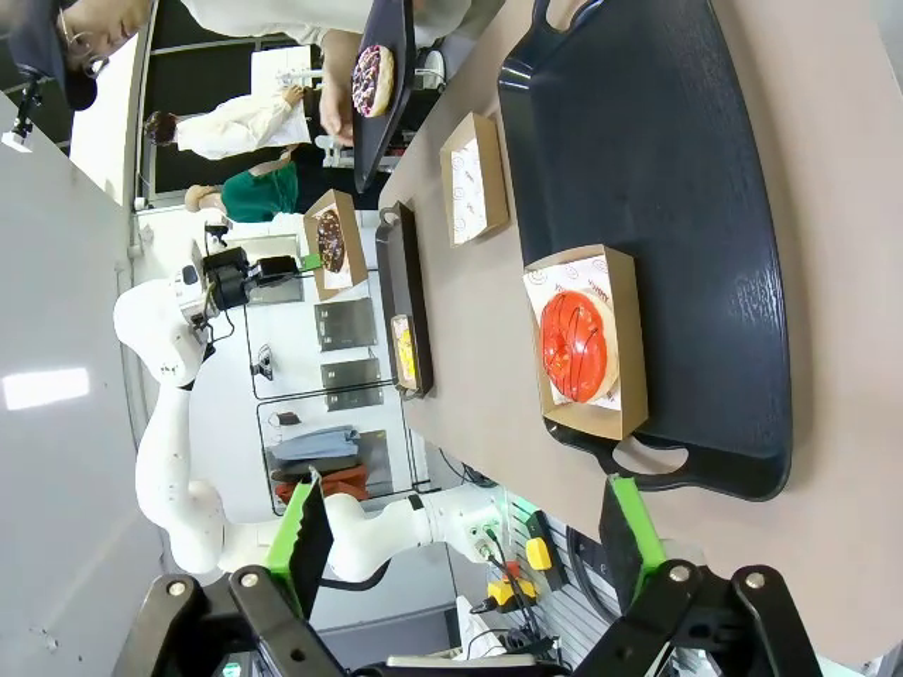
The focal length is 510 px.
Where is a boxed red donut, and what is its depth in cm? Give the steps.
Pixel: (582, 289)
Edge pixels: (575, 249), (598, 435)
Size in the image = √((598 - 575)² + (435 - 249)²) = 187 px
Physical size ≈ 14.7 cm
Distance from the camera = focal length · physical size / size in the image = 510 · 14.7 / 187 = 40.1 cm
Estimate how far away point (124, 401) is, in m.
3.635
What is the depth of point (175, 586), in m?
0.085
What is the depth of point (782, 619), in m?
0.071
